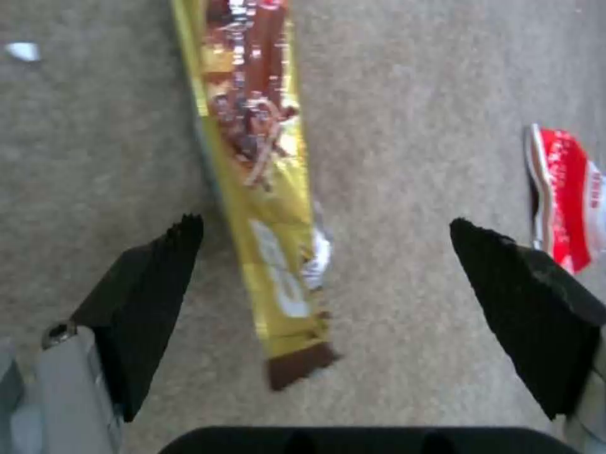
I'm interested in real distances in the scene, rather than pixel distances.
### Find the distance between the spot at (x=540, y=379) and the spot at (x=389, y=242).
Approximately 0.118 m

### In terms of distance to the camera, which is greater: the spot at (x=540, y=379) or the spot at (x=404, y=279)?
The spot at (x=404, y=279)

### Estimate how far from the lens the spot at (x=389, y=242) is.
Approximately 0.200 m

